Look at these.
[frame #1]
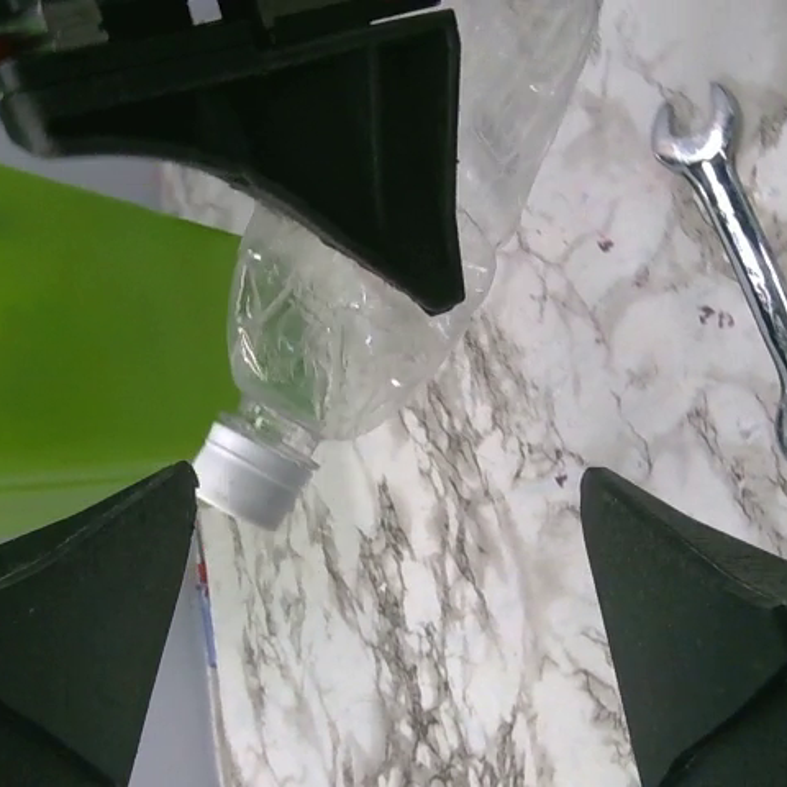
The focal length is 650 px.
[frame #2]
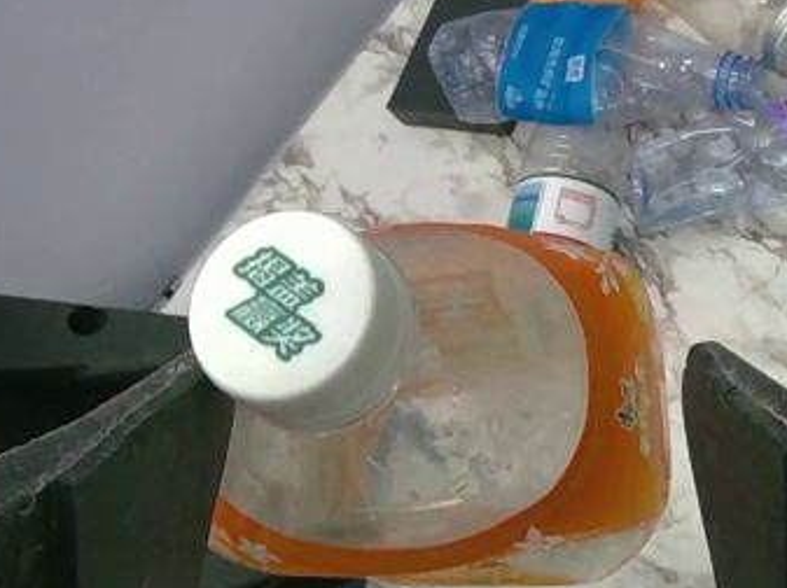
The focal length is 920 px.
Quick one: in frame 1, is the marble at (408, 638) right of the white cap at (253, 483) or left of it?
right
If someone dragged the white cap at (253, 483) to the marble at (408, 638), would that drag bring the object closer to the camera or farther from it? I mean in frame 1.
farther
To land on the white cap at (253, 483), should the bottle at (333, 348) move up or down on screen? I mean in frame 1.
down
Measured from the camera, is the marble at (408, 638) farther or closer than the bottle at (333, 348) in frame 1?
farther
